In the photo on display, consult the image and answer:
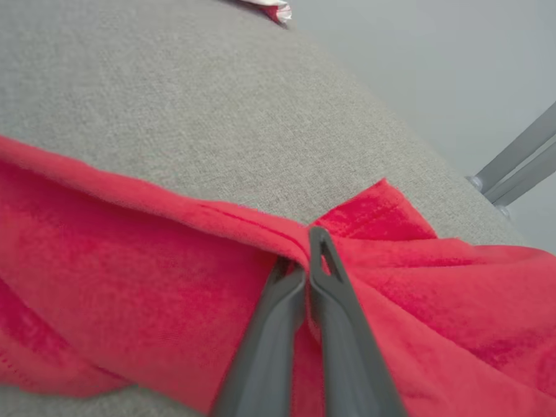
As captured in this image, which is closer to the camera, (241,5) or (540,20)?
(241,5)

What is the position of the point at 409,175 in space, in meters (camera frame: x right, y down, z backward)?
(0.104, -0.026, -0.235)

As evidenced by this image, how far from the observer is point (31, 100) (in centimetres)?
17.2

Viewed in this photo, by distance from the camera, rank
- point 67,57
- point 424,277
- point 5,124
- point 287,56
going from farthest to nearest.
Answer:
point 287,56
point 67,57
point 5,124
point 424,277

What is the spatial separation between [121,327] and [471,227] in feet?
0.760

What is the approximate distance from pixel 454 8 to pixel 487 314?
0.549 m

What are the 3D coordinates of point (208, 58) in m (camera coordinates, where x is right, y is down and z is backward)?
(-0.053, -0.117, -0.242)

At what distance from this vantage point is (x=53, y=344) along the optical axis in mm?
99

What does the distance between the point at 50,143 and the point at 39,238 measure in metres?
0.078

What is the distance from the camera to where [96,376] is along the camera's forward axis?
0.329 ft

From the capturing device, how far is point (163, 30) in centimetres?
24.8

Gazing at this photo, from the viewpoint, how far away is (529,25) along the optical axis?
0.411 metres

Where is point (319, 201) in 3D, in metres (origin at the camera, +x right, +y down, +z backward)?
(0.025, -0.004, -0.184)

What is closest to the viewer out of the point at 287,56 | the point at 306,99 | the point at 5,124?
the point at 5,124

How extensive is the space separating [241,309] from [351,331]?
0.048m

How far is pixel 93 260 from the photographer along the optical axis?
0.104 m

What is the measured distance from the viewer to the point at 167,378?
9.9cm

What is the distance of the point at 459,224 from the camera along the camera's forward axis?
0.217m

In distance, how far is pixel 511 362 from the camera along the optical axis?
13.7 centimetres

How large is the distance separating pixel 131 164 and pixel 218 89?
92mm

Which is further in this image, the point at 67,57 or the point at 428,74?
the point at 428,74

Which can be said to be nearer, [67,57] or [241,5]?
[67,57]
